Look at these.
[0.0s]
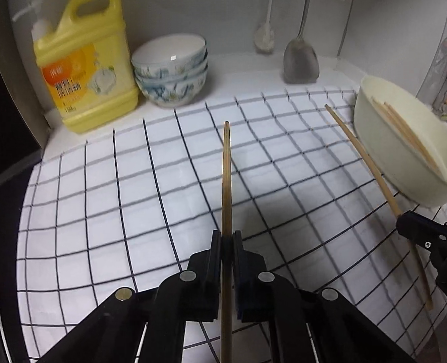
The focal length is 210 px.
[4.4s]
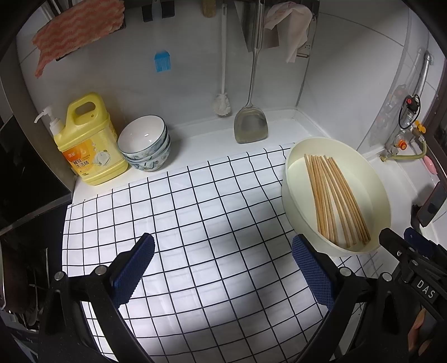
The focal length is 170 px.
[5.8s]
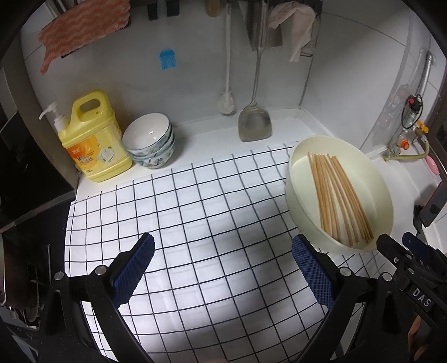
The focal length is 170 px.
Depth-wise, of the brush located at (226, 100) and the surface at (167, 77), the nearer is the surface at (167, 77).
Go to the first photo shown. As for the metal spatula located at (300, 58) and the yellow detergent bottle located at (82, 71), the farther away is the metal spatula.
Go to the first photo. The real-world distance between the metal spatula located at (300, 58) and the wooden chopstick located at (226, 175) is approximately 33.8 centimeters.
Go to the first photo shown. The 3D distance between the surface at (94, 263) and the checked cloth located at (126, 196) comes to 8.5 centimeters.
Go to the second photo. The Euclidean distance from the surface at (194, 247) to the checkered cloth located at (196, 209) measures 7.6 centimeters.
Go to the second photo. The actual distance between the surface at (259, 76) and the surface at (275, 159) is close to 23.2 centimeters.
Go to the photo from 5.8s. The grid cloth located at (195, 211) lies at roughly 33.1 centimeters from the camera.
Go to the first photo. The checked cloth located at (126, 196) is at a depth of 21.6 centimeters.
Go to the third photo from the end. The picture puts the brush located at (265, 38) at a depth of 34.6 centimeters.
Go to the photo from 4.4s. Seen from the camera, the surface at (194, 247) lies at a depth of 29.2 centimeters.
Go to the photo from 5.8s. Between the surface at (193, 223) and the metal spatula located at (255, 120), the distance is 28.1 centimeters.
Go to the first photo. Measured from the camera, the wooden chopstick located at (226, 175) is 15.1 centimeters away.
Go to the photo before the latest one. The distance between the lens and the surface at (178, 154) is 42.3 centimeters.
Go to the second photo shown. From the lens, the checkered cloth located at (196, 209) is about 33.4 centimeters away.
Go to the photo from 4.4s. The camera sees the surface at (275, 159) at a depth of 40.4 centimeters.
